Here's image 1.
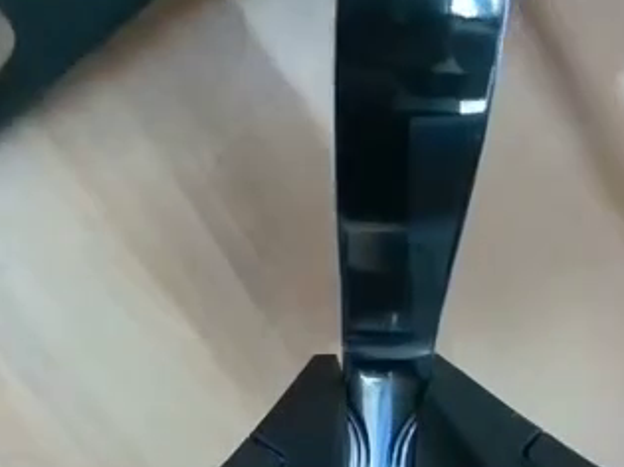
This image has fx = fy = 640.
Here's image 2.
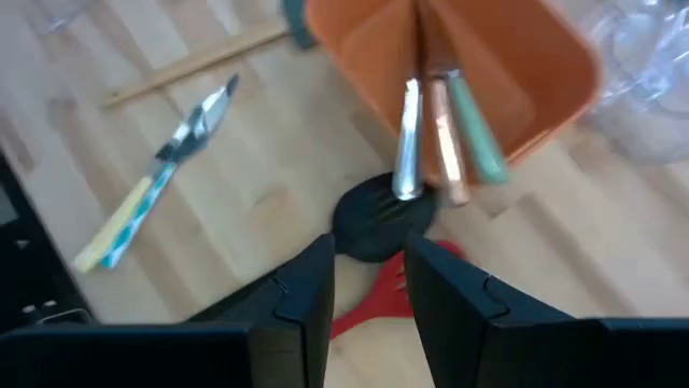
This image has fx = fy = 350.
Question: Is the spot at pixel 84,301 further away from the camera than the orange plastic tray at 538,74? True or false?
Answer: true

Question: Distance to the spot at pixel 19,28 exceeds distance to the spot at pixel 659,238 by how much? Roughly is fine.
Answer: Just about 10 centimeters.

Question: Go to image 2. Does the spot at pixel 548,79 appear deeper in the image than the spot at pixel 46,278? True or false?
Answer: false

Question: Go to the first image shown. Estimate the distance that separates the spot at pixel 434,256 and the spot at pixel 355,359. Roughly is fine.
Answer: Somewhere around 2 centimeters.

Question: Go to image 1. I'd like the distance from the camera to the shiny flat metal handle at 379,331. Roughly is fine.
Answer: Roughly 9 centimeters from the viewpoint.

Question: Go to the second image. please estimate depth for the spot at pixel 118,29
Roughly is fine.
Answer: About 38 centimeters.

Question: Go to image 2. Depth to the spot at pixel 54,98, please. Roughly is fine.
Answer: Its depth is about 38 centimeters.

